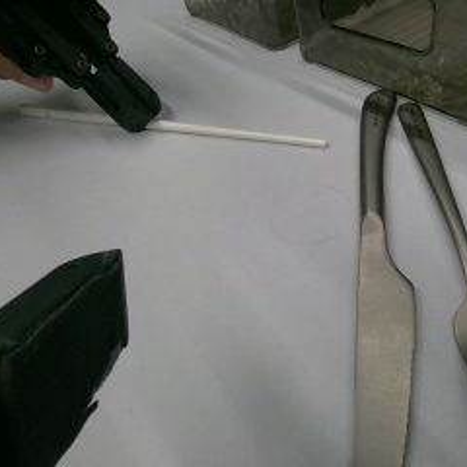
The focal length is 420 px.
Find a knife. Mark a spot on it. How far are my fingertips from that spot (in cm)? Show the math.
Where the fingertips would meet: at (313, 258), depth: about 11.2 cm
Knife: at (384, 345), depth: about 14.8 cm
Forward = object depth - fingertip depth = 14.8 - 11.2 = 3.6 cm
Right of the fingertips: about 2.8 cm
Down from the fingertips: about 3.3 cm
Total distance = sqrt(forward^2 + right^2 + down^2) = sqrt(3.6^2 + 2.8^2 + 3.3^2) = 5.6 cm
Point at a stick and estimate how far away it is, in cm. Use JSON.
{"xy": [69, 115], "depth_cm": 30.7}
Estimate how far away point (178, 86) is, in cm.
31.1
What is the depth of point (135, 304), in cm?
18.1
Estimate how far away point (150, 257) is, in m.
0.198
